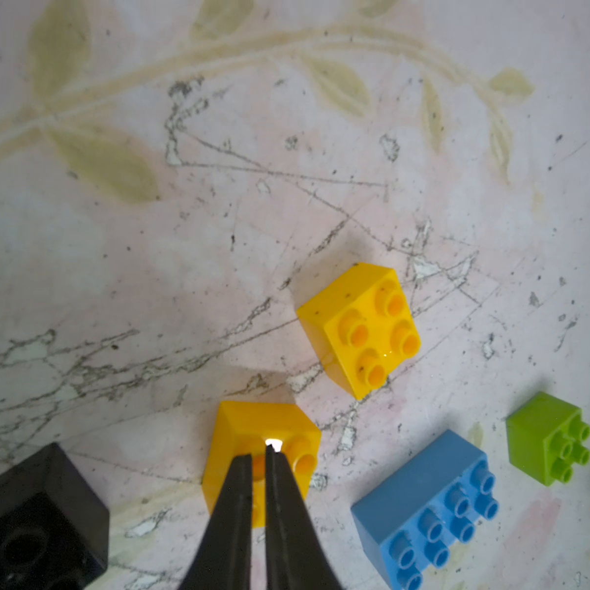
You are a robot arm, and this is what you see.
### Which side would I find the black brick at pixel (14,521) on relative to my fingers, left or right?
left

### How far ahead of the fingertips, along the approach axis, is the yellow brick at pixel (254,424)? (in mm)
12 millimetres

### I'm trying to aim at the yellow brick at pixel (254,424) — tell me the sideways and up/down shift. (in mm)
left: 2 millimetres and up: 6 millimetres

